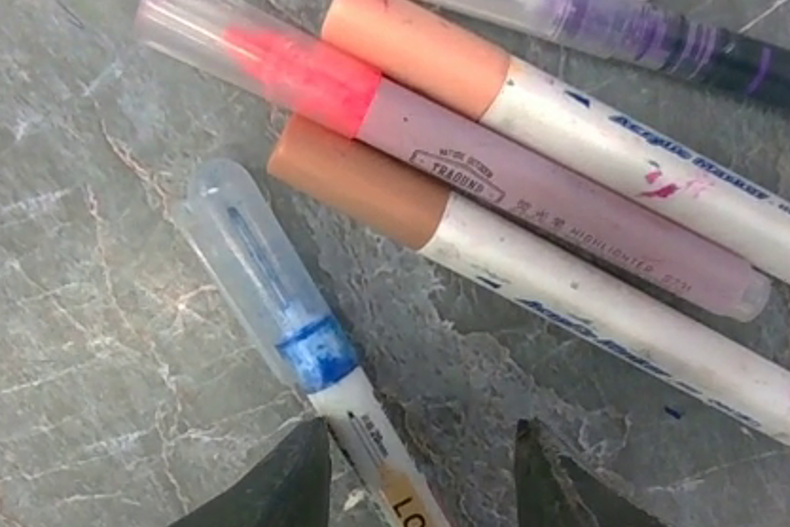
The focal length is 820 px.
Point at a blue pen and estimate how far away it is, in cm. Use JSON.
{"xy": [319, 361], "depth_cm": 14.3}
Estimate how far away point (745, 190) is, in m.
0.145
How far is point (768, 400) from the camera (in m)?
0.155
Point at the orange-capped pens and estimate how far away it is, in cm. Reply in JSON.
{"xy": [417, 54], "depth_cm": 13.3}
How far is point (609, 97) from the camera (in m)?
0.147
